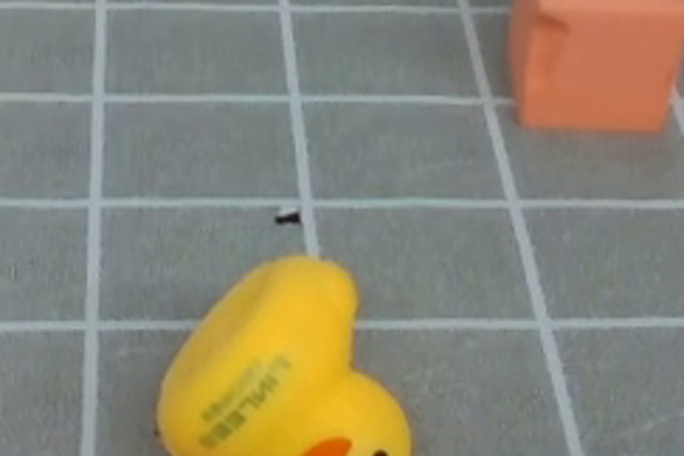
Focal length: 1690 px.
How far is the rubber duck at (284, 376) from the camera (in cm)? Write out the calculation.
Real size ~ 4.4 cm
Edge pixels: (192, 334), (410, 433)
Size in pixels = sqrt((410 - 192)**2 + (433 - 334)**2) = 239 px
Distance from the camera = focal length * real size / size in pixels = 1690 * 4.4 / 239 = 31.1 cm
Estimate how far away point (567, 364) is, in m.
0.34
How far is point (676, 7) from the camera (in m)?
0.38
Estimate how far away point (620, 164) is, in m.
0.39
